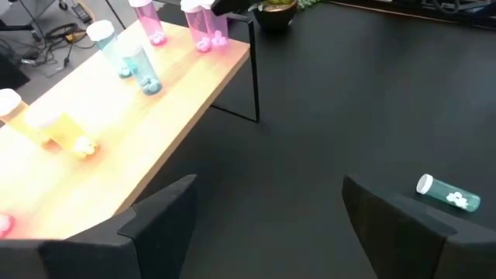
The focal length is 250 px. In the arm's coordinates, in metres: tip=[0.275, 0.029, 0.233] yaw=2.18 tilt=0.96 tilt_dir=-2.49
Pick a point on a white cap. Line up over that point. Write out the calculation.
White cap: pixel (424, 183)
Spot straight below the gripper: (271, 270)
Error right in the picture ≈ 0.207 m
Error up in the picture ≈ 0.099 m
Picture right, in the arm's axes = (cos(yaw), sin(yaw)) = (cos(2.18), sin(2.18)) = (-0.572, 0.820)
Picture up, in the arm's axes = (-sin(yaw), cos(yaw)) = (-0.820, -0.572)
Move = error right · picture right + error up · picture up = 0.207 · (-0.572, 0.820) + 0.099 · (-0.820, -0.572) = (-0.200, 0.113) m
Target = tip + move = (0.275, 0.029) + (-0.200, 0.113) = (0.075, 0.142) m
Length of the move = √((-0.200)² + 0.113²) = 0.230 m
Already lined up (within 0.02 m)? 0.230 ≥ 0.02, so no
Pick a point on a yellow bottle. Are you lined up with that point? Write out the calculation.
Yellow bottle: pixel (50, 120)
Spot straight below the gripper: (271, 270)
Error right in the picture ≈ -0.174 m
Error up in the picture ≈ 0.081 m
Picture right, in the arm's axes = (cos(yaw), sin(yaw)) = (cos(2.18), sin(2.18)) = (-0.572, 0.820)
Picture up, in the arm's axes = (-sin(yaw), cos(yaw)) = (-0.820, -0.572)
Move = error right · picture right + error up · picture up = -0.174 · (-0.572, 0.820) + 0.081 · (-0.820, -0.572) = (0.033, -0.189) m
Target = tip + move = (0.275, 0.029) + (0.033, -0.189) = (0.308, -0.160) m
Length of the move = √(0.033² + (-0.189)²) = 0.192 m
Lined up (within 0.02 m)? 0.192 ≥ 0.02, so no
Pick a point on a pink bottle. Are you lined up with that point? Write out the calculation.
Pink bottle: pixel (160, 38)
Spot straight below the gripper: (271, 270)
Error right in the picture ≈ -0.137 m
Error up in the picture ≈ 0.259 m
Picture right, in the arm's axes = (cos(yaw), sin(yaw)) = (cos(2.18), sin(2.18)) = (-0.572, 0.820)
Picture up, in the arm's axes = (-sin(yaw), cos(yaw)) = (-0.820, -0.572)
Move = error right · picture right + error up · picture up = -0.137 · (-0.572, 0.820) + 0.259 · (-0.820, -0.572) = (-0.134, -0.260) m
Target = tip + move = (0.275, 0.029) + (-0.134, -0.260) = (0.141, -0.231) m
Length of the move = √((-0.134)² + (-0.260)²) = 0.292 m
Lined up (within 0.02 m)? 0.292 ≥ 0.02, so no
